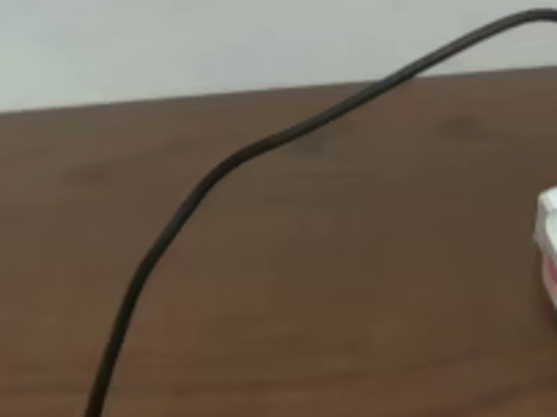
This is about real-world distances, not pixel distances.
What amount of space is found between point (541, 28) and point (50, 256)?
35.8 cm

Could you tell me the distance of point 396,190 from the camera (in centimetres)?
48.3

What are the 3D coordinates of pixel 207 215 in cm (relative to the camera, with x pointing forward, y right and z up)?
(48.2, -3.9, -0.4)

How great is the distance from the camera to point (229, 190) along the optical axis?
0.504 m

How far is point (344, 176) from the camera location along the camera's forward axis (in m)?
0.502

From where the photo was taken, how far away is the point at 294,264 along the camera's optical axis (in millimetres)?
434

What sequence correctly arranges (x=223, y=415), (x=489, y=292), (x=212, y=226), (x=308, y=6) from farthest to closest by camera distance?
(x=308, y=6) → (x=212, y=226) → (x=489, y=292) → (x=223, y=415)

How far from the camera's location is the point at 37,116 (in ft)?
2.056

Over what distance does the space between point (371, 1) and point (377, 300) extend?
0.261 m

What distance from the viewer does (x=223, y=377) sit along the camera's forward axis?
1.213 ft

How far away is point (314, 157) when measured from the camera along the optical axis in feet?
1.724

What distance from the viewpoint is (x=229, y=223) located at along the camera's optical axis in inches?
18.67

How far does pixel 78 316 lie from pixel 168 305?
43 millimetres

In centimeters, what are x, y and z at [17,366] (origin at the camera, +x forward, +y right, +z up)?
(39.0, -11.5, -6.9)

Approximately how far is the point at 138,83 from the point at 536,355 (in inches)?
14.30

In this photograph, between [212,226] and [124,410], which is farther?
[212,226]

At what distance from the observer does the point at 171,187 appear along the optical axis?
51.5 centimetres

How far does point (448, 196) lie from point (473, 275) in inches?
2.86

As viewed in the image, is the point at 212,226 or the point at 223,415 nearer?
the point at 223,415

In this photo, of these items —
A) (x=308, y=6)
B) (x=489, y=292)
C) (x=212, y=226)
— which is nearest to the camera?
(x=489, y=292)

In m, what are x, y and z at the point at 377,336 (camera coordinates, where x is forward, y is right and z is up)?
(0.382, 0.042, -0.055)

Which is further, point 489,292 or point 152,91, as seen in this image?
point 152,91

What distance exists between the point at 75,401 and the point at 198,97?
0.302 metres
